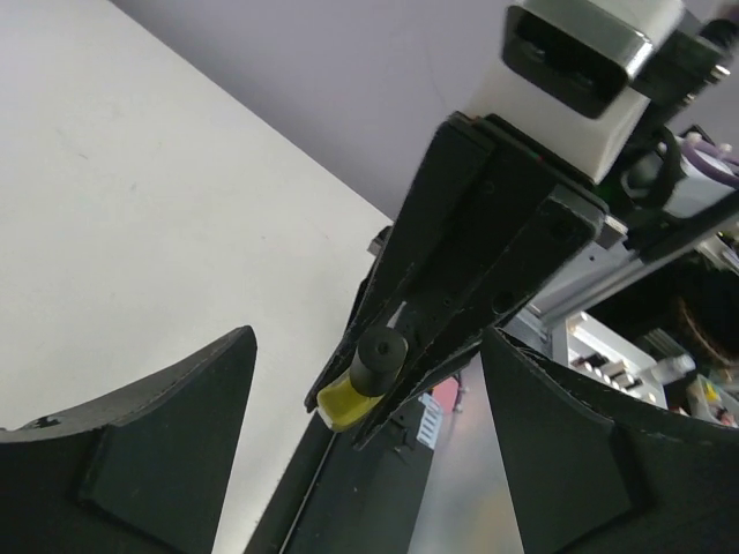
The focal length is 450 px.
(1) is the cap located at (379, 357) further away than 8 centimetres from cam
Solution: Yes.
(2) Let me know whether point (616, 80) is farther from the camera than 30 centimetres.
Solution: No.
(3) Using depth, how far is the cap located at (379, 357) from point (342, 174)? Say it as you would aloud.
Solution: Seventy-six centimetres.
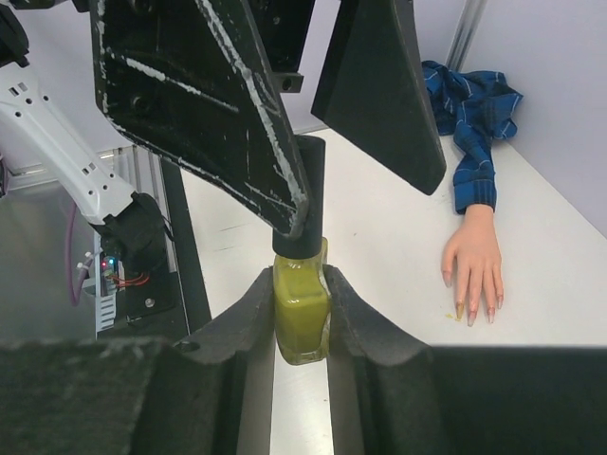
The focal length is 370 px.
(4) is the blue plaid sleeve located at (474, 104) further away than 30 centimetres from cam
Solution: Yes.
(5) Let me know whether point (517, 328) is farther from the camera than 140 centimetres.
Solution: No.
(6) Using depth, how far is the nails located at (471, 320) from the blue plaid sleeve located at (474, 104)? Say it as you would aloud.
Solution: Forty-six centimetres.
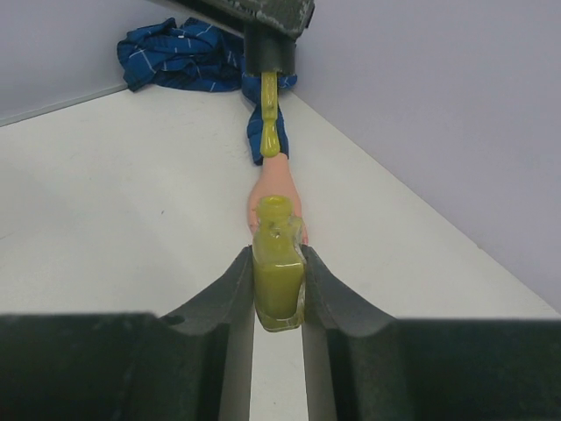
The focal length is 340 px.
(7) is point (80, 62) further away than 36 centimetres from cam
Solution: Yes.
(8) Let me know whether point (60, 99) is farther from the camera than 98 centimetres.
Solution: No.
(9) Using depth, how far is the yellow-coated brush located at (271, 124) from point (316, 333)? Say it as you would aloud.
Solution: Seven centimetres.
